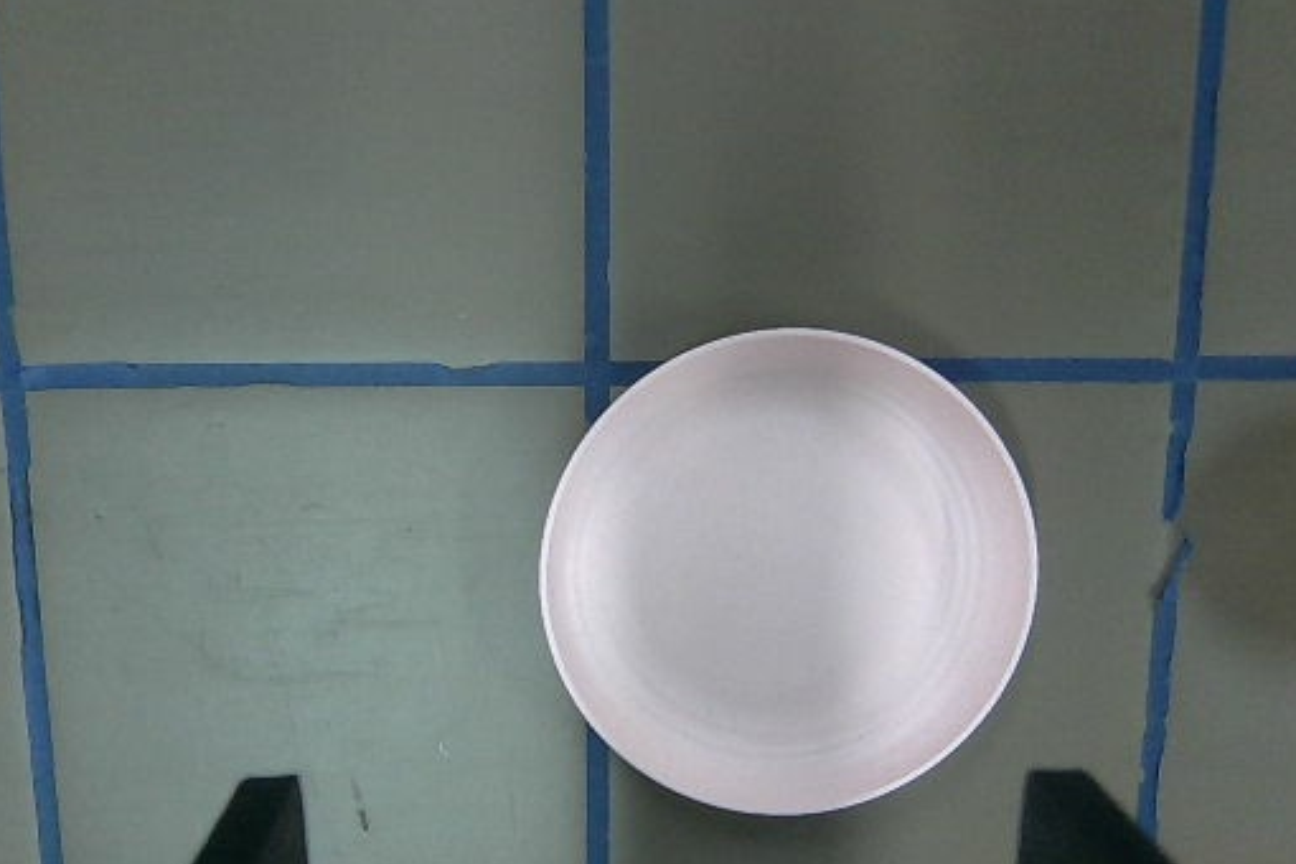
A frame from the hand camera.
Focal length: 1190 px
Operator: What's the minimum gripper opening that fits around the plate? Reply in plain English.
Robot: 0.196 m
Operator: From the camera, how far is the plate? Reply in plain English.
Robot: I'd estimate 0.495 m.
